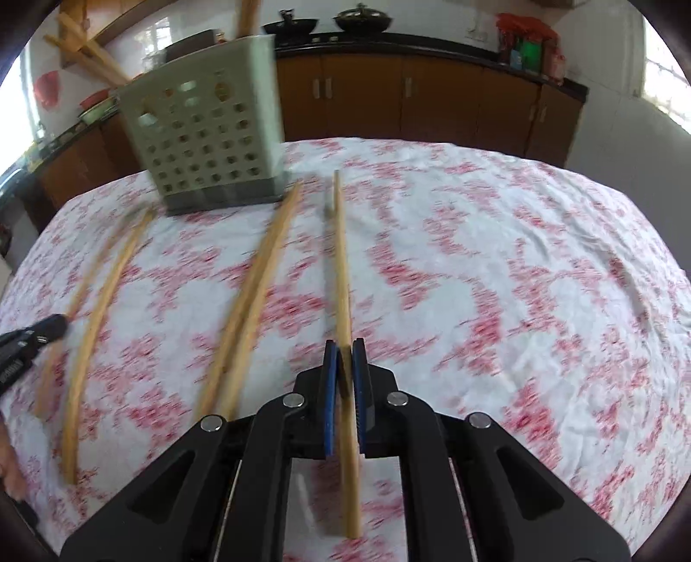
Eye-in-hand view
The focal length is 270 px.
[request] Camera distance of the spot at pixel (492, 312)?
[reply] 13.7 cm.
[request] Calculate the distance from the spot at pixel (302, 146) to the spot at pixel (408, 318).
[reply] 24.6 cm.
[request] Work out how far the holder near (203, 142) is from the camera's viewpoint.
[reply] 16.2 cm.
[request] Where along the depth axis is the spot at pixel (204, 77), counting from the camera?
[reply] 12.0 cm.
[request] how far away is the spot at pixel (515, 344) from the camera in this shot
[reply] 12.3 cm.
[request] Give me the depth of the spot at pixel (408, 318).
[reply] 13.8 cm.
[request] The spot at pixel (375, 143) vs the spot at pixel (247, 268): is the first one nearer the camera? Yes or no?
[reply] No.
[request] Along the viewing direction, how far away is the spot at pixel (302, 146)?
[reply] 28.4 cm.
